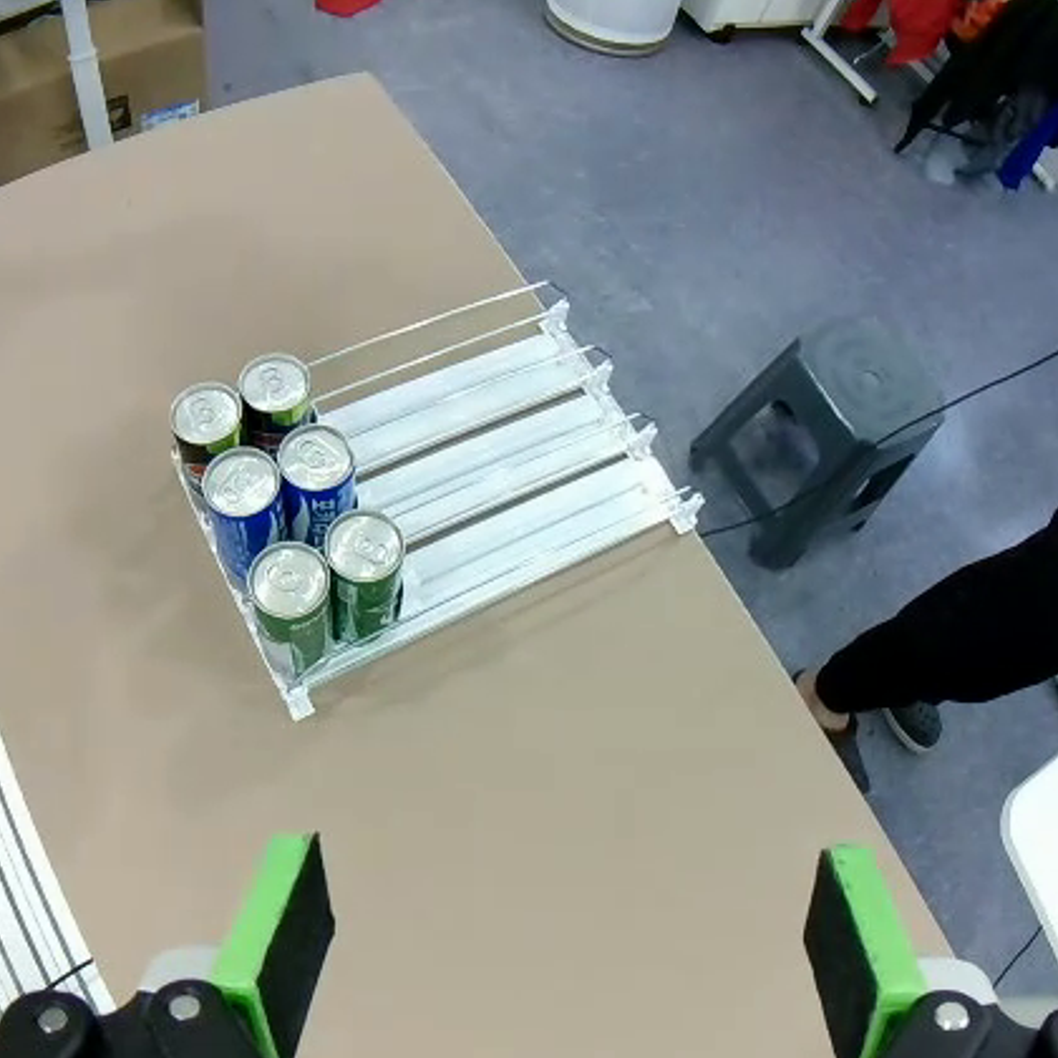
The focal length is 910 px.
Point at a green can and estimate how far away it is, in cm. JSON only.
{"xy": [361, 542], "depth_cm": 56.9}
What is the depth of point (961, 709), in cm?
181.7
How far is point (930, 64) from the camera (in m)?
2.547
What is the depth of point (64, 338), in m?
0.733
